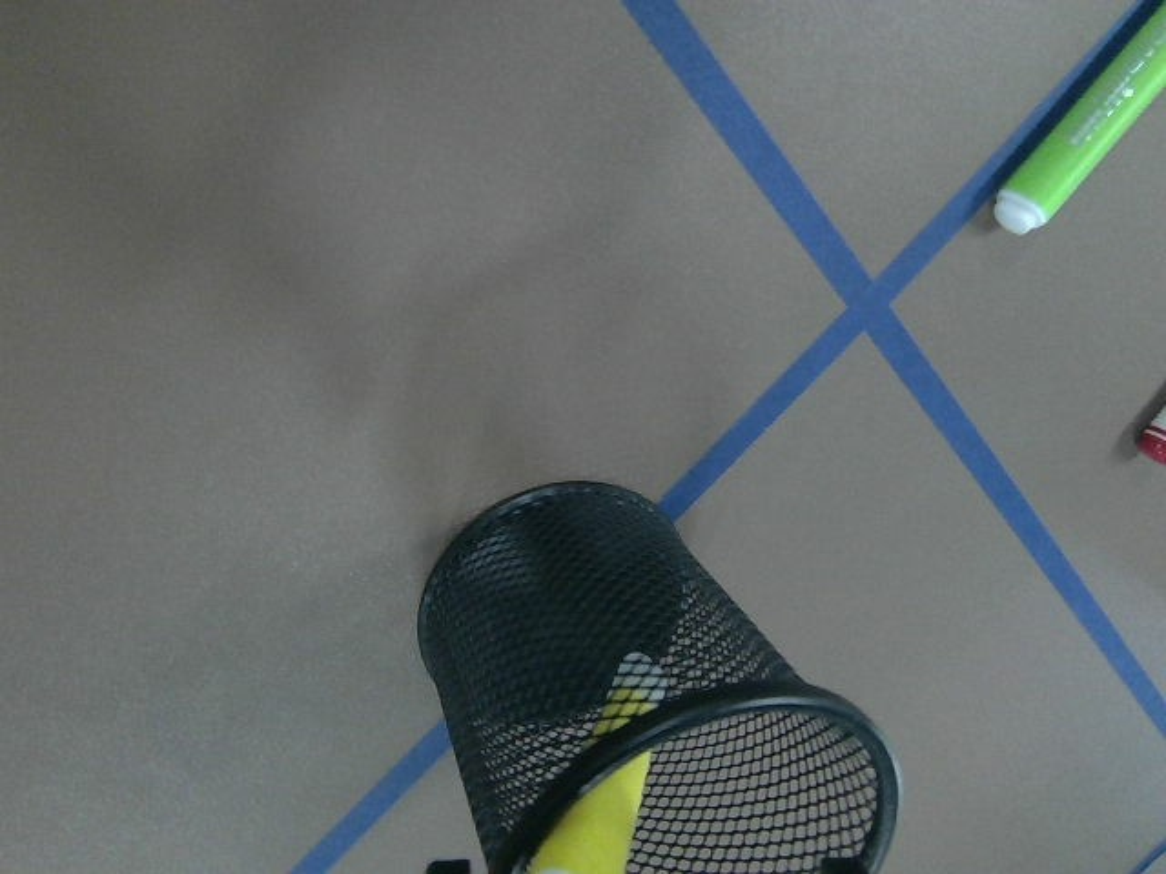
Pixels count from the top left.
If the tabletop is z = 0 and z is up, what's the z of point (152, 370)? 0 in
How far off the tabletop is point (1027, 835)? 0 in
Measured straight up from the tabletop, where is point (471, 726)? 2 in
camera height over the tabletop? 8 in
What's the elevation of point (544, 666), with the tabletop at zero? 2 in
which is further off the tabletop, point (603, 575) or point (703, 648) point (703, 648)
